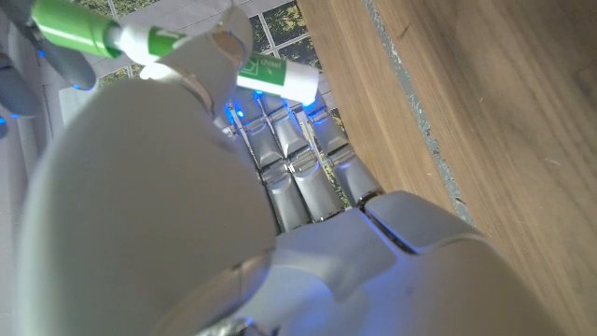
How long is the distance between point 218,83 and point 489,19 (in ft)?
0.708

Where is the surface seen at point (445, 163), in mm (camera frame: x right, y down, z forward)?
(185, -10, 255)

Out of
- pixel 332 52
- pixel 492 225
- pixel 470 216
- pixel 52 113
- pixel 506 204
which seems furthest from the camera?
pixel 52 113

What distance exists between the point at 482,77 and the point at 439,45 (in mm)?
55

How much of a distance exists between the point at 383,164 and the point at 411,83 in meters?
0.167

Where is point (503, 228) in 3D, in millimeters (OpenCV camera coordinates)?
(209, 51, 208)

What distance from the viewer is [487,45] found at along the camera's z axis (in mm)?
171

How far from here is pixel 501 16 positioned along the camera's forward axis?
156mm

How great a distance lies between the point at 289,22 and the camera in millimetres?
605

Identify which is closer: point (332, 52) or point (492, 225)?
point (492, 225)

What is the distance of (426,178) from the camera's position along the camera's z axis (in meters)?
0.297

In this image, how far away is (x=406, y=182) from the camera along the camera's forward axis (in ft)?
1.147

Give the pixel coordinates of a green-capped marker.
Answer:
(98, 34)

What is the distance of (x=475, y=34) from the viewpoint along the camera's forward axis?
0.178 m

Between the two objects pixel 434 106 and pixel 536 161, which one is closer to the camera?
pixel 536 161

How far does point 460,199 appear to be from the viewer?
249 mm

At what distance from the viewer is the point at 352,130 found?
1.660 feet

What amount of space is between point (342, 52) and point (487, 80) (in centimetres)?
29.4
